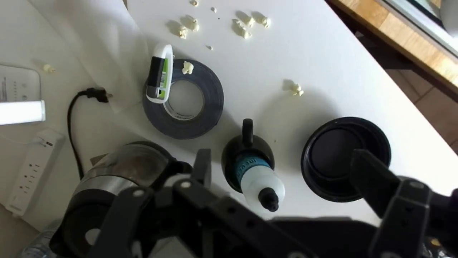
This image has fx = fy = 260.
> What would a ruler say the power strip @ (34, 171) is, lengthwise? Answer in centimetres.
Approximately 20.9 centimetres
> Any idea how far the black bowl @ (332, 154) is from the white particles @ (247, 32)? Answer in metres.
Approximately 0.313 metres
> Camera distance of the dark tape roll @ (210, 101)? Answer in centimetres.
Approximately 50.0 centimetres
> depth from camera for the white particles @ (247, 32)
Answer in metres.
Approximately 0.509 metres
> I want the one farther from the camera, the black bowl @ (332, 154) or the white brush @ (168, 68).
The black bowl
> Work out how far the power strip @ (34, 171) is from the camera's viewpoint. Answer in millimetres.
Approximately 546 millimetres
